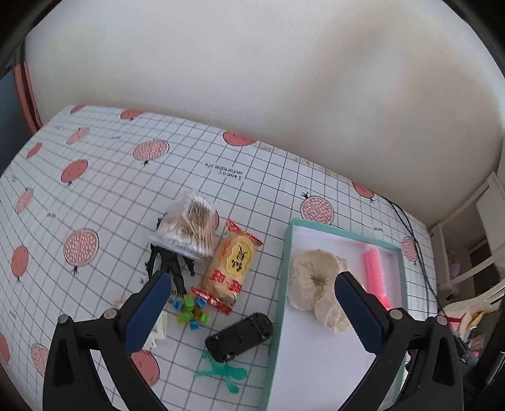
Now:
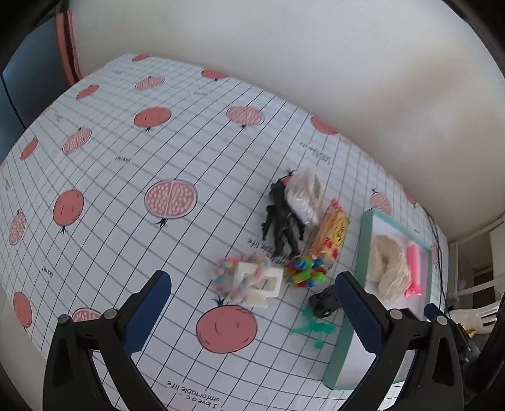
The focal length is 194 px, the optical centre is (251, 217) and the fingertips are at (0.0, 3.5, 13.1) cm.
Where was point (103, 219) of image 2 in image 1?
[40, 269]
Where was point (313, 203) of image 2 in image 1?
[193, 233]
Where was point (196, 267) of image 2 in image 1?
[100, 309]
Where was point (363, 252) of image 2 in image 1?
[284, 277]
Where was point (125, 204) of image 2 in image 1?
[52, 255]
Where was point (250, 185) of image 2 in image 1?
[143, 223]
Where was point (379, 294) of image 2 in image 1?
[318, 322]
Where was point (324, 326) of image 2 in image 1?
[232, 370]
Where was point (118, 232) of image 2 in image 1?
[49, 280]
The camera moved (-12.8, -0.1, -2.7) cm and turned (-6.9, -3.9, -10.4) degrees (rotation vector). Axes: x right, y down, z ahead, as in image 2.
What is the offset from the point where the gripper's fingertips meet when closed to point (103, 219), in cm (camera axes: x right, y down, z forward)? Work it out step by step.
In image 1: (40, 269)
Lens distortion: too large to triangulate
Depth by eye ~ 20.5 cm
Right of the camera ~ -20.0 cm
Down from the camera ~ 0.3 cm
From the fingertips = (right, down, depth) - fingertips = (-20.0, 0.3, 20.5) - (0.0, 3.5, 13.1) = (-20.0, -3.2, 7.4) cm
Between the fingers? no
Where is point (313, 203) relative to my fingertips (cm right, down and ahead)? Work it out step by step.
In image 1: (193, 233)
Lens distortion: small
With the camera's turn undone = (193, 233) rotated by (6.9, 3.9, 10.4) degrees = (207, 200)
Shift in x = 207 - 313 = -106 px
Pixels from centre = 207 - 251 = -44 px
Depth = (focal length * move right - pixels from centre * move ahead) / shift = (194 * (-12.8) - (-44) * (-2.7)) / (-106) = (-2483.2 - 118.8) / (-106) = -2602 / (-106) = 24.5 cm
Right of the camera ~ 8.0 cm
Down from the camera ~ -1.8 cm
From the fingertips = (right, down, depth) - fingertips = (8.0, -1.8, 24.5) - (0.0, 3.5, 13.1) = (8.0, -5.3, 11.4) cm
Between the fingers? no
